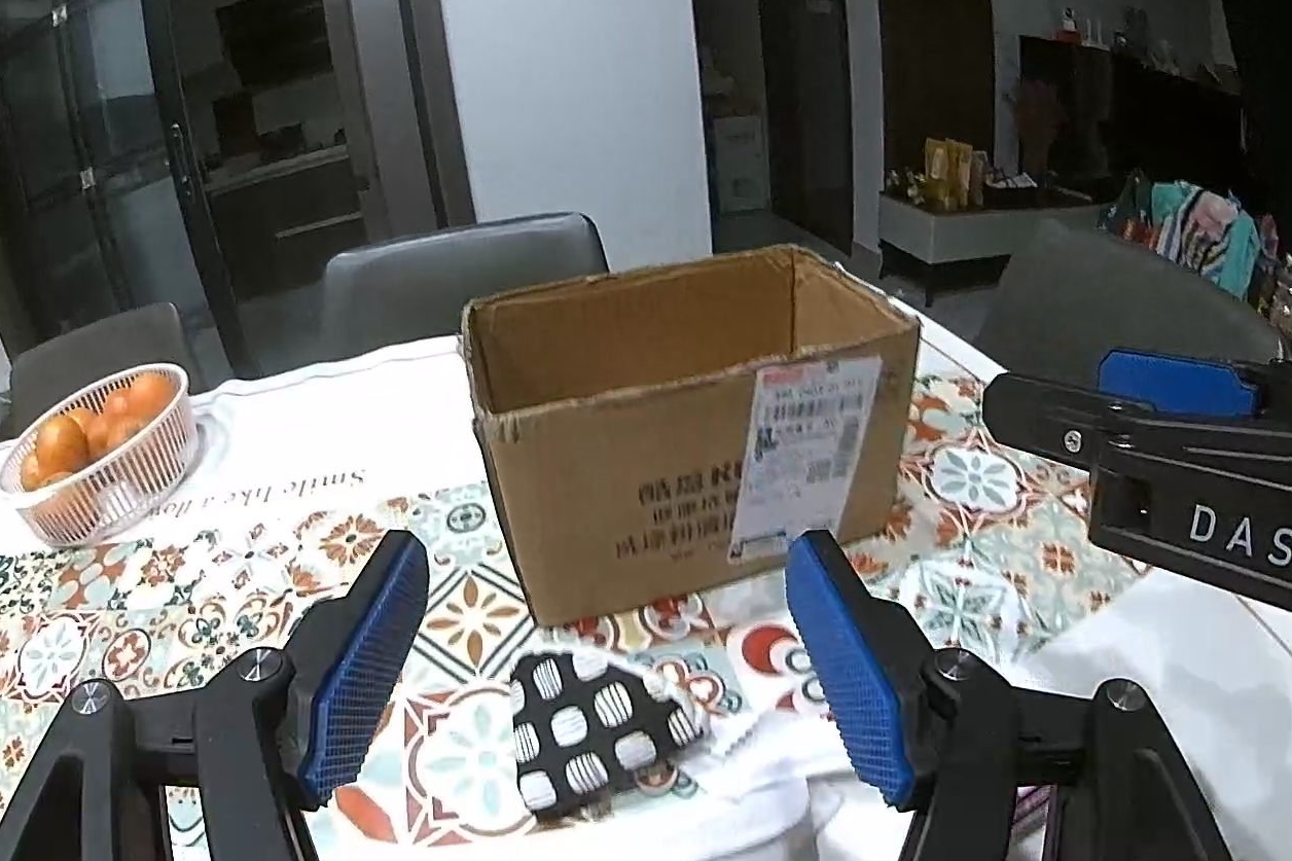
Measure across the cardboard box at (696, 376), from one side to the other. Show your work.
Real size ≈ 20.5 cm
Opposite edges: (673, 266), (739, 577)
Size in pixels = √((739 − 673)² + (577 − 266)²) = 318 px
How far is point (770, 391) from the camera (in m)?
0.297
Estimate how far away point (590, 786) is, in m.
0.236
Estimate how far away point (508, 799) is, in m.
0.253
